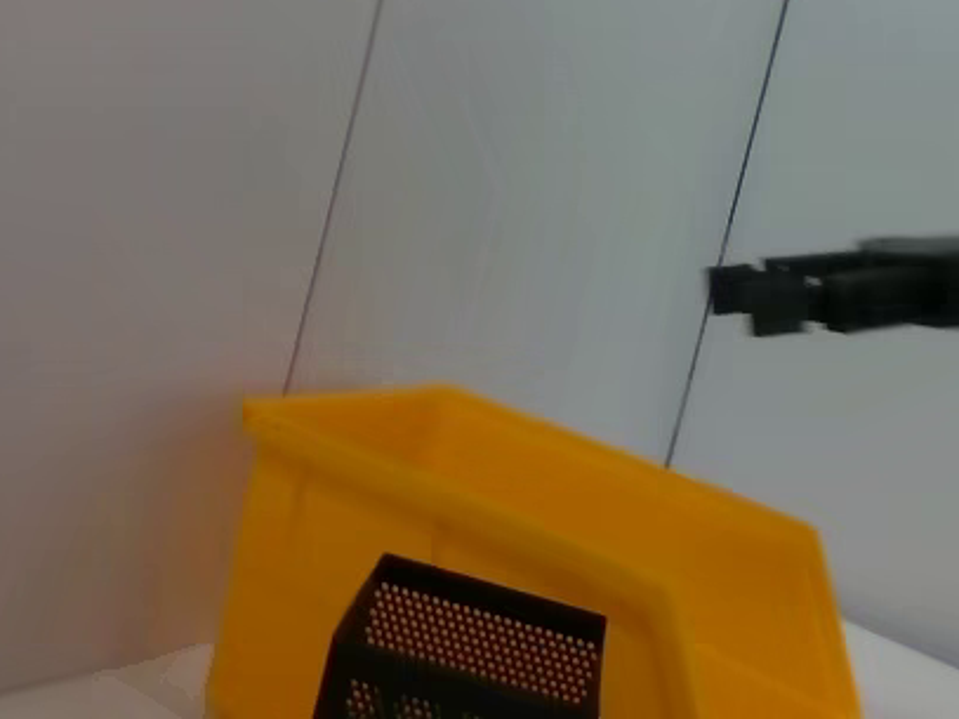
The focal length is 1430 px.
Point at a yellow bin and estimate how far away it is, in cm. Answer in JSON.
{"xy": [710, 583], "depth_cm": 56.7}
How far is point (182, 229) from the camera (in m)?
0.533
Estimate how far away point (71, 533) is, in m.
0.520
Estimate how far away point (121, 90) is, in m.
0.494
